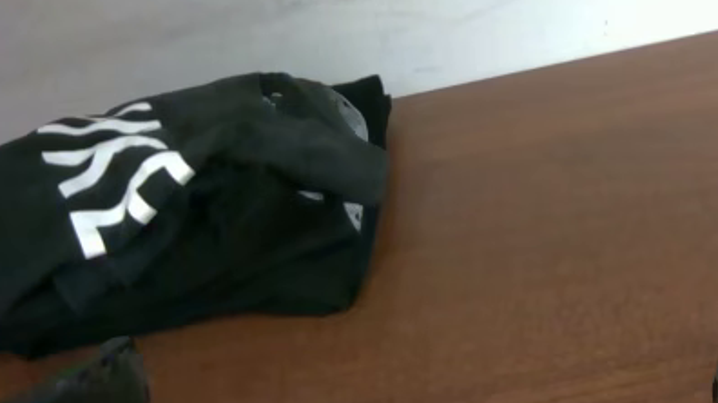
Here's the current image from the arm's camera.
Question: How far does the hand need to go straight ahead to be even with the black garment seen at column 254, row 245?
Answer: 239 mm

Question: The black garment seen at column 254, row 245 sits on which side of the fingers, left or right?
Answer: left

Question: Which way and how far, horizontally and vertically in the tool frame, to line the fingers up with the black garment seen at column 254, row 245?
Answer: 114 mm left; 140 mm down

